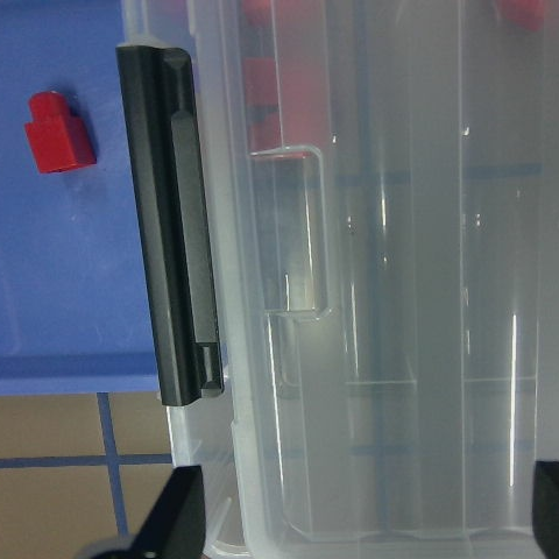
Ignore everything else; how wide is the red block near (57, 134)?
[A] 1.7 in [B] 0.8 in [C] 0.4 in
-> A
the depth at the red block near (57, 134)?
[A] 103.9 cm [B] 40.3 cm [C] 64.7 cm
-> B
